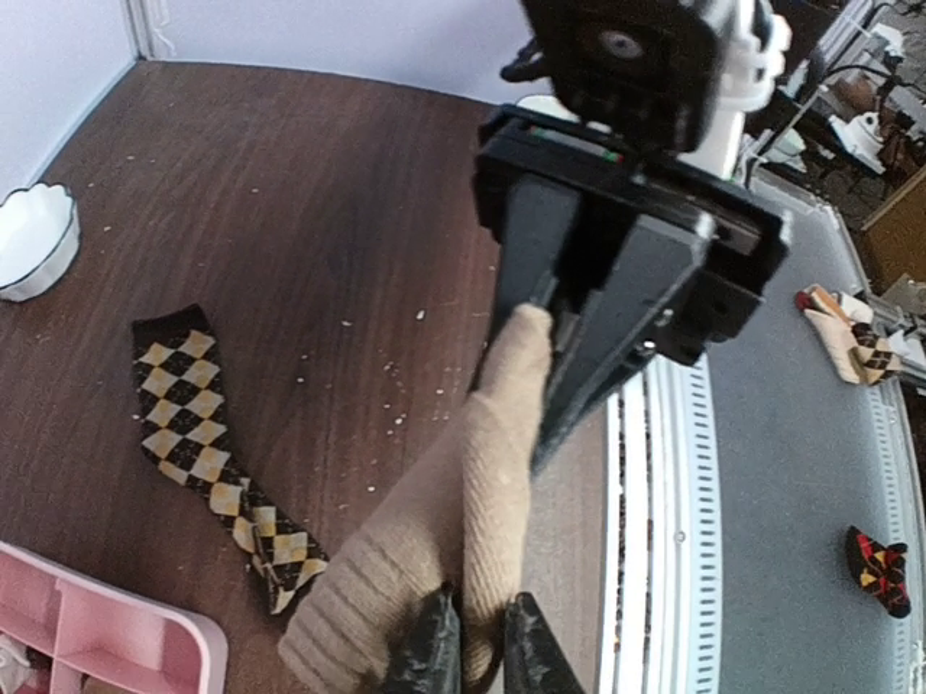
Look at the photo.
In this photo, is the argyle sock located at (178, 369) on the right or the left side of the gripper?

left

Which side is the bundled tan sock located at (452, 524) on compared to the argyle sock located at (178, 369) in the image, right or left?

right

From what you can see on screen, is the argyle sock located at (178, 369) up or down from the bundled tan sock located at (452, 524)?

up

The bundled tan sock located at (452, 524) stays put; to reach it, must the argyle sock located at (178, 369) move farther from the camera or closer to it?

closer

